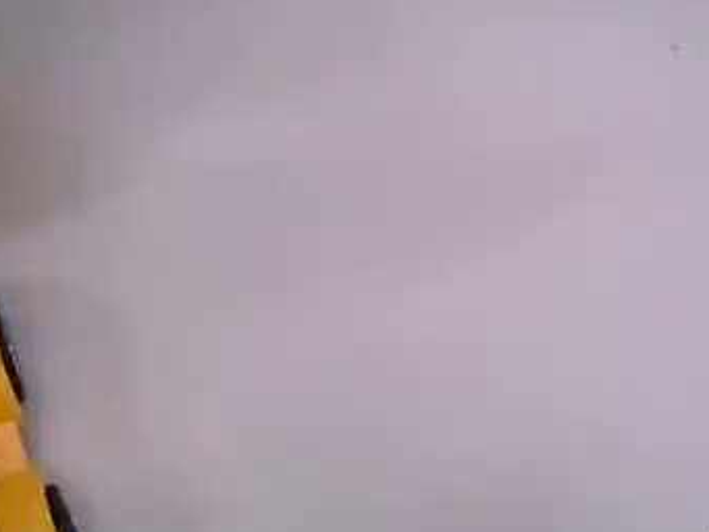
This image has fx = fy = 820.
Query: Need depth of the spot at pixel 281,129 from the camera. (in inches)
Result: ~9.9 inches
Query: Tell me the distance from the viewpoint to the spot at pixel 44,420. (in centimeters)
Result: ~20.3 centimeters
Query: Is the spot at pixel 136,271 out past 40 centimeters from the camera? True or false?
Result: False
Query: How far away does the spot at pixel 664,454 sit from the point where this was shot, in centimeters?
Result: ~24.3 centimeters
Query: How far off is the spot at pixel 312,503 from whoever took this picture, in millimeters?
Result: ~212 millimeters
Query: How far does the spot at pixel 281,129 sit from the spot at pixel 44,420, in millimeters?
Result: ~110 millimeters
